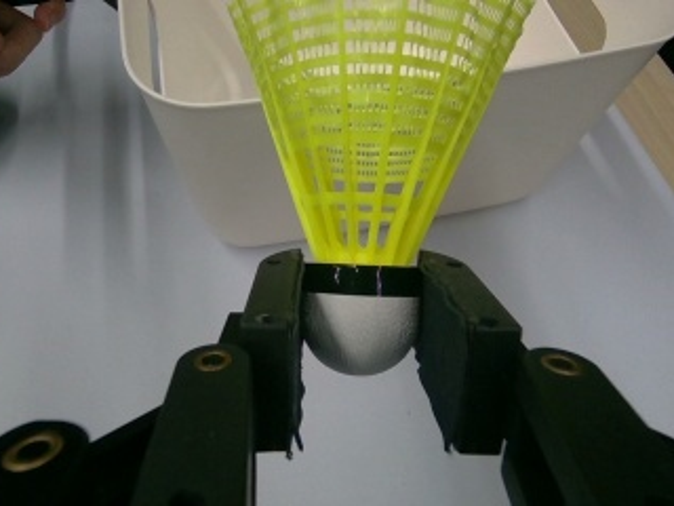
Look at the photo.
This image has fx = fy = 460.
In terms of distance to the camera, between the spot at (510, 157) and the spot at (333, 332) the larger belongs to the spot at (510, 157).
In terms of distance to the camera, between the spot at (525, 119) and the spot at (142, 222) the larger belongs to the spot at (142, 222).
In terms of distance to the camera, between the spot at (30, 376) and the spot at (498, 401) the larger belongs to the spot at (30, 376).
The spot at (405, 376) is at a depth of 0.283 metres.
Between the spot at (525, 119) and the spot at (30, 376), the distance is 0.316 metres.
